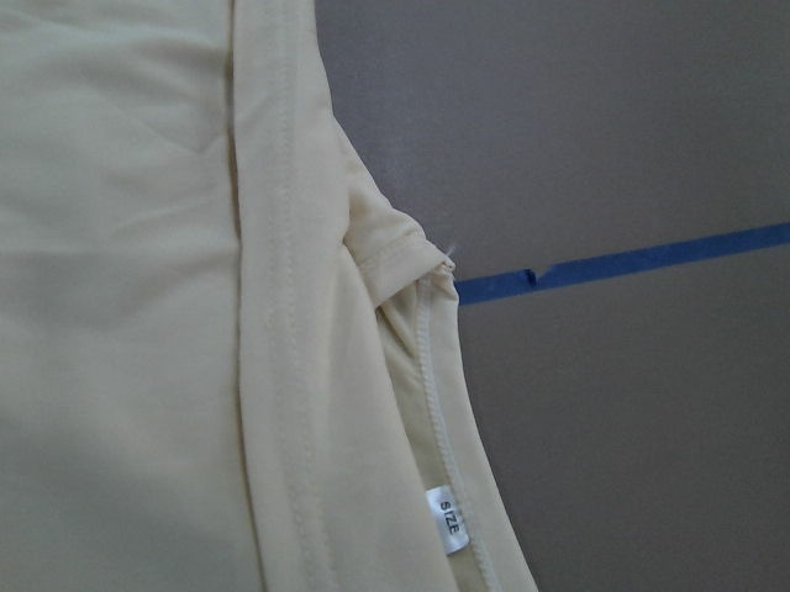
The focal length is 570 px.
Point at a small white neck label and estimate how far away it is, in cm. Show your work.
Position in the image: (442, 505)
Edge pixels: (437, 488), (459, 549)
Size in the image = sqrt((459 - 437)^2 + (549 - 488)^2) = 65 px
Physical size: about 2.0 cm
Distance = focal length * physical size / size in the image = 570 * 2.0 / 65 = 17.5 cm
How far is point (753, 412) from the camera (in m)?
0.23
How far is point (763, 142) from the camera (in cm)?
28.1
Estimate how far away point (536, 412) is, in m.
0.21
